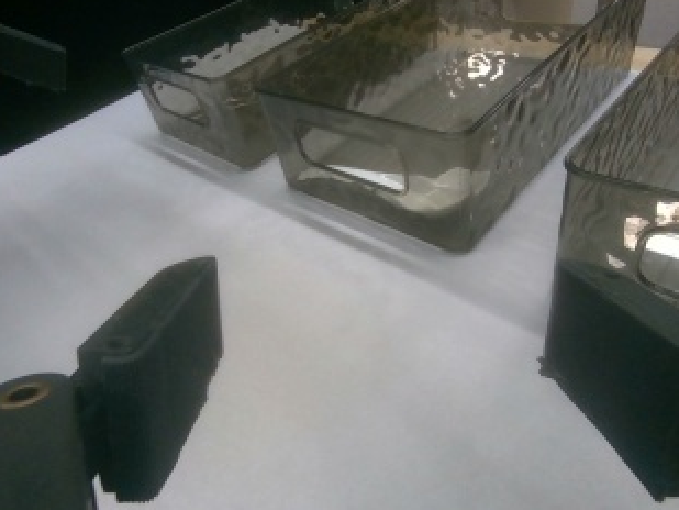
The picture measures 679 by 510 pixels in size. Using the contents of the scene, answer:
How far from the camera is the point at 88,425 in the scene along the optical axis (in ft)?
0.21

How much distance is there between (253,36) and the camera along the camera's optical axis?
499mm

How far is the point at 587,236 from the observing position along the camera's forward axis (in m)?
0.20

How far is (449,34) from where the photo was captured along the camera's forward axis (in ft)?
1.43

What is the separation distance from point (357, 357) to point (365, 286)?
4.6 cm

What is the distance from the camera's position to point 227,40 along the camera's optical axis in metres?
0.48

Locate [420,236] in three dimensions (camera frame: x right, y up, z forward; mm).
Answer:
(47, 11, 278)

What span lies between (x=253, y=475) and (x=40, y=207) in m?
0.32

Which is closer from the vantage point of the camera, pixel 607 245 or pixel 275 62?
pixel 607 245

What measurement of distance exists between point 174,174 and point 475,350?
0.934ft

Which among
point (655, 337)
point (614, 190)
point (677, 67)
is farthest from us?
point (677, 67)

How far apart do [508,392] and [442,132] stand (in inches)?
4.66

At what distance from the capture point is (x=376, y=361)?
0.744 ft

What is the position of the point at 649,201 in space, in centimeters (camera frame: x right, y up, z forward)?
(11.0, 1.9, 16.8)

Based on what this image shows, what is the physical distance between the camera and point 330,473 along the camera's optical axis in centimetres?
19.2

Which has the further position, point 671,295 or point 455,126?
point 455,126

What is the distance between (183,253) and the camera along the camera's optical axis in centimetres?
31.4

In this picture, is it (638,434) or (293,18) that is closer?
(638,434)

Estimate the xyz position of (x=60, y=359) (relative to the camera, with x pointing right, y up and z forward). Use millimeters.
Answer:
(-155, -58, 264)

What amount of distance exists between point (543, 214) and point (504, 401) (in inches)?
4.99

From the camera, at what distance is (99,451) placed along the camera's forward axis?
2.58 inches

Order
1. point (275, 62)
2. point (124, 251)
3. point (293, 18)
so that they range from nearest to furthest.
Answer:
point (124, 251)
point (275, 62)
point (293, 18)

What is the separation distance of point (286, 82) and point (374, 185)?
101 mm
